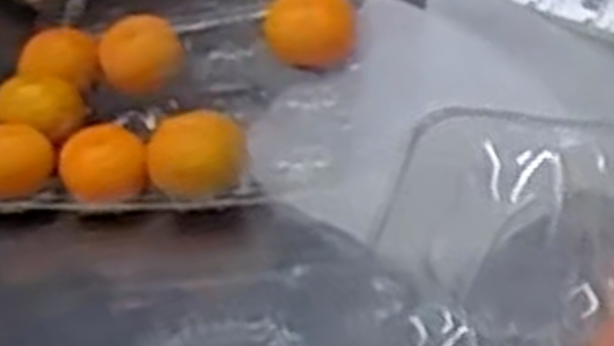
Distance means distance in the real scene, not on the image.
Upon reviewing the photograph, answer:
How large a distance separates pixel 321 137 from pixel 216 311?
205 millimetres

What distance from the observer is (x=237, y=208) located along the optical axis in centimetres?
70.7

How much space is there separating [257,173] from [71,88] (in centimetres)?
13.8

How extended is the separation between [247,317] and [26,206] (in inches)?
8.92

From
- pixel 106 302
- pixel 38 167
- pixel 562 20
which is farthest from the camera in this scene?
pixel 562 20

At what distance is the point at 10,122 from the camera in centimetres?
75.0

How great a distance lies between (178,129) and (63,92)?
89 mm

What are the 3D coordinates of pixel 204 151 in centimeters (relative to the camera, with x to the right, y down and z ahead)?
(-5.4, -1.1, 72.1)

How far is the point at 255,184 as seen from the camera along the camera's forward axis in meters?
0.71

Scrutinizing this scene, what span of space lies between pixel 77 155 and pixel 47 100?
2.35 inches

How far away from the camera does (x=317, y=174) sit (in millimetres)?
711

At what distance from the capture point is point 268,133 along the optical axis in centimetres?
74.1

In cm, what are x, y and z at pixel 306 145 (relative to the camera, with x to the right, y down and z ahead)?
(-0.1, -1.5, 72.9)

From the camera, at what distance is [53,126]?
2.476ft

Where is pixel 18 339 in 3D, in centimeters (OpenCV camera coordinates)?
(-13.9, 8.0, 65.8)

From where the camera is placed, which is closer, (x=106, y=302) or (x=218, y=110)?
(x=106, y=302)

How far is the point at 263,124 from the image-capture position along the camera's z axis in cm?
75.2

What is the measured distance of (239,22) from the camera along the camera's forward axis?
2.767 ft

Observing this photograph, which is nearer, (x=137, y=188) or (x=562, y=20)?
(x=137, y=188)

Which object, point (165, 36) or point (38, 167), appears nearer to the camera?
point (38, 167)

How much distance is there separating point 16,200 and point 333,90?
182 mm

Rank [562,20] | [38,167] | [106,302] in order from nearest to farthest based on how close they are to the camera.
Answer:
[106,302] → [38,167] → [562,20]

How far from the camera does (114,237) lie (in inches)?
28.60
